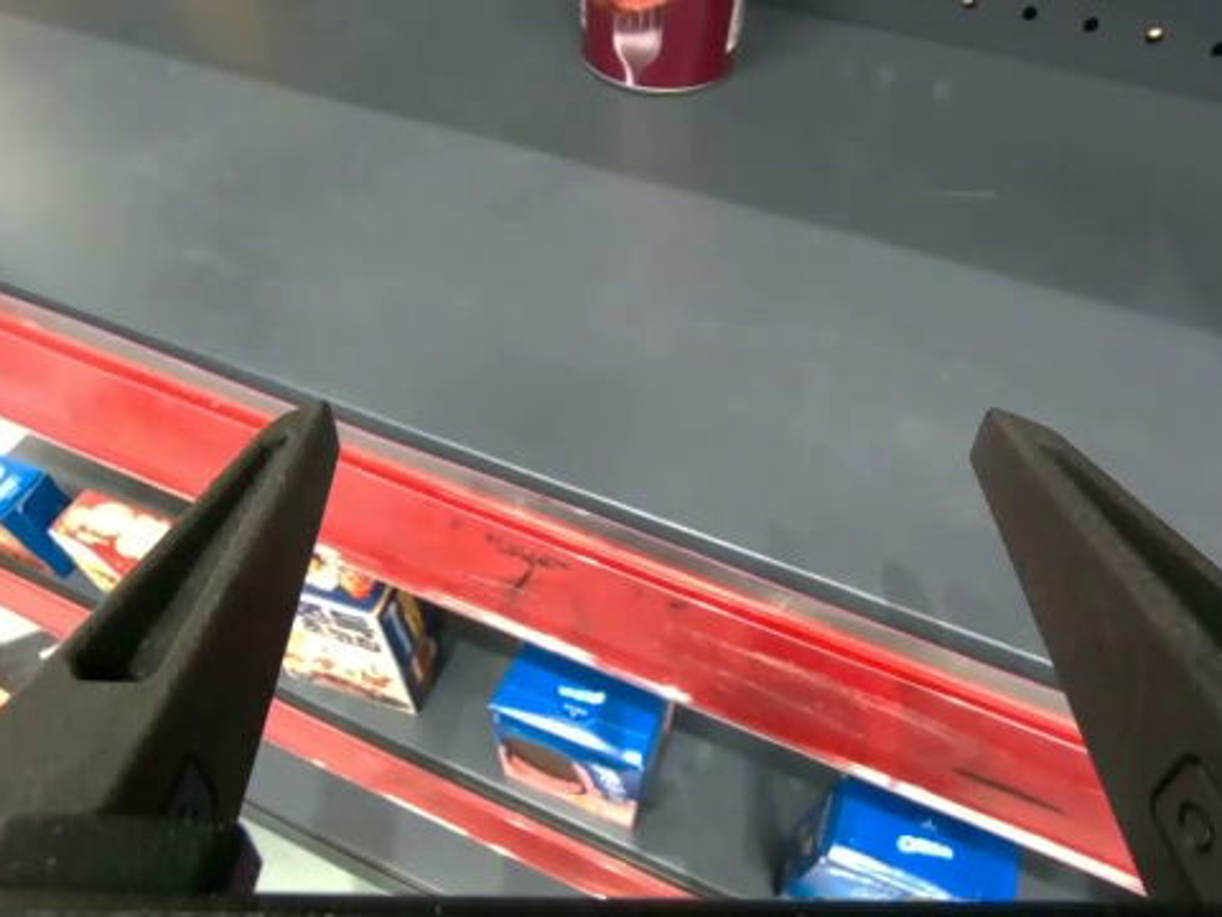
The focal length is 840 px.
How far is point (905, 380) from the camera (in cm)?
27.0
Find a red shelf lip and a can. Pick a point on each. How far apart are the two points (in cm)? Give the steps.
Red shelf lip: pixel (828, 683), depth ≈ 23.2 cm
Can: pixel (660, 42), depth ≈ 32.9 cm
Gap across the image ≈ 23.1 cm
Depth gap = 32.9 - 23.2 = 9.7 cm
Distance = sqrt(gap across the image^2 + depth gap^2) = sqrt(23.1^2 + 9.7^2) = 25.1 cm
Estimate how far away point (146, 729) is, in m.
0.070
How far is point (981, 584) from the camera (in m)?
0.227
